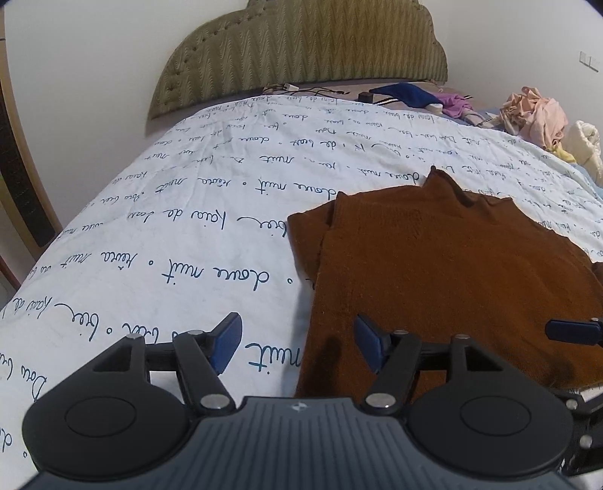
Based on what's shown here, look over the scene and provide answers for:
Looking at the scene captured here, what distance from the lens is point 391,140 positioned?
0.481 m

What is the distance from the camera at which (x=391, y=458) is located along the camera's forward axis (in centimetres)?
3.9

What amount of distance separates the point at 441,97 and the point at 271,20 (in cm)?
75.0

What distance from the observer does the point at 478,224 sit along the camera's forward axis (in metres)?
0.304

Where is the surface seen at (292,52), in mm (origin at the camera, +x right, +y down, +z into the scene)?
(-22, -773, 905)

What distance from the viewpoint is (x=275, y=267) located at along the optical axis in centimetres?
24.4

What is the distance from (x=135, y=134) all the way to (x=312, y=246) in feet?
2.777

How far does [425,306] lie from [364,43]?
1.393 m

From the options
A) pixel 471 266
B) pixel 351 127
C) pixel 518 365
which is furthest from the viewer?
pixel 351 127

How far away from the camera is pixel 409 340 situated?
0.316ft

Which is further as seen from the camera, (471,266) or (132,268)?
(471,266)

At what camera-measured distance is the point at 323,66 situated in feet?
3.388

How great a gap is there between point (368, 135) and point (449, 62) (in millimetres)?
2089

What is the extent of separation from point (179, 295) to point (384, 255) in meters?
0.180

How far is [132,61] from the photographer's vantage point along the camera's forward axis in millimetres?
609

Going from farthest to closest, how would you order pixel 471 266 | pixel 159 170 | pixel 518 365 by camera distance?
pixel 159 170, pixel 471 266, pixel 518 365

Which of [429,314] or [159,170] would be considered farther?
[159,170]

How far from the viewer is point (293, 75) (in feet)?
3.210

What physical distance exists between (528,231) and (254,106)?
558mm

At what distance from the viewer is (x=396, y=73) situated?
134.6cm

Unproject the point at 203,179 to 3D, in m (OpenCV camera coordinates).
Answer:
(-0.117, -0.088, 0.327)

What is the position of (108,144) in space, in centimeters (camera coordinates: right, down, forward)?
(-62.0, -34.6, 72.2)

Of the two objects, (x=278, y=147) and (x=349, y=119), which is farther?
(x=349, y=119)
